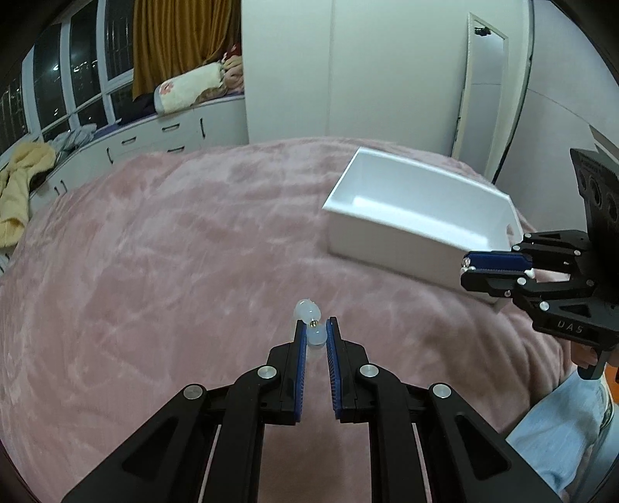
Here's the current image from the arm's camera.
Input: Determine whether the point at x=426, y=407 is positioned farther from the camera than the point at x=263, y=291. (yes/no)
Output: No.
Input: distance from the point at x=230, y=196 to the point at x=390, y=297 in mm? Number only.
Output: 332
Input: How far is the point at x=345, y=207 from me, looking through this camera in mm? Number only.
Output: 267
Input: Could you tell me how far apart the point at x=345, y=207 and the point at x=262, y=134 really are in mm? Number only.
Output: 977
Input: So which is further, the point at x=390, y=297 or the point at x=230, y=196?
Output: point at x=230, y=196
